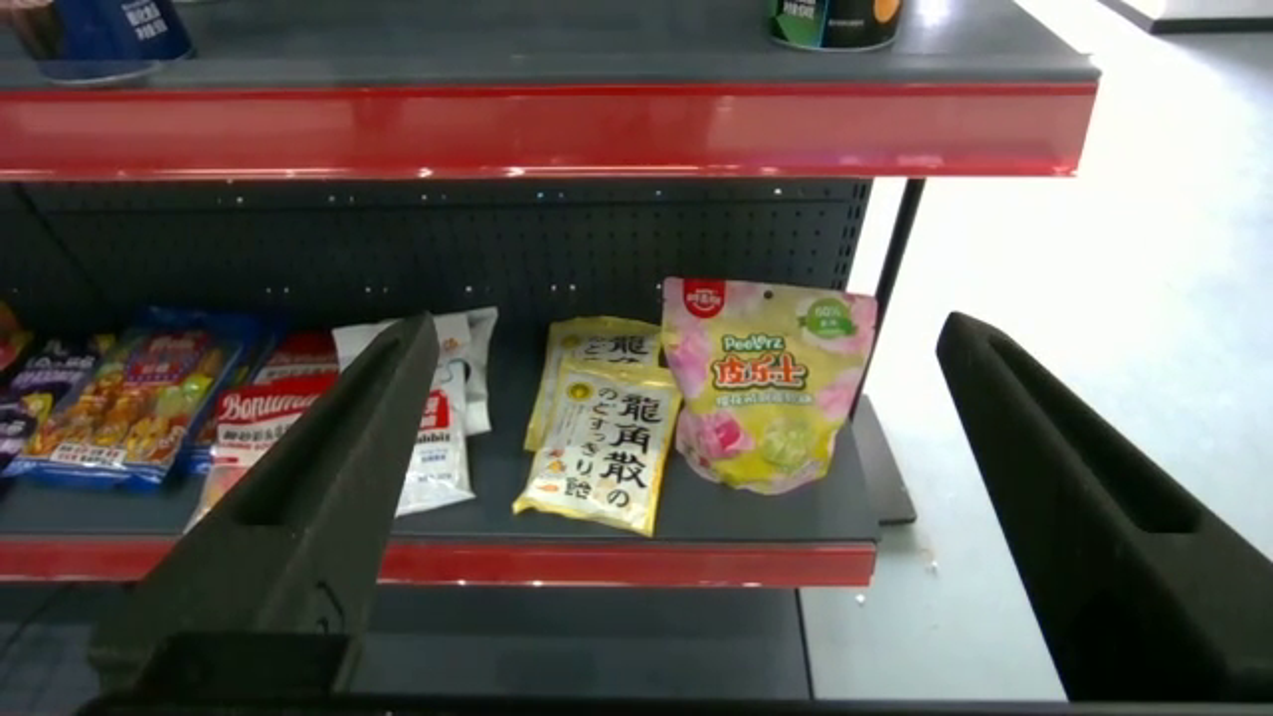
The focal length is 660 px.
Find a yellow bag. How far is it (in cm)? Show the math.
Position in the image: (593, 484)
Endpoints: (545, 431), (664, 456)
Apparent size = √((664 − 545)² + (456 − 431)²) = 122 px
Actual size ≈ 11.8 cm
Distance from the camera = focal length × actual size ÷ apparent size = 660 × 11.8 ÷ 122 = 63.8 cm
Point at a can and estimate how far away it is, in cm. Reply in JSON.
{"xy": [94, 40], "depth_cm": 28.2}
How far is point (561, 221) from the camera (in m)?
0.697
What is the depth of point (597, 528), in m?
0.591
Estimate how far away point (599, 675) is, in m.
0.897
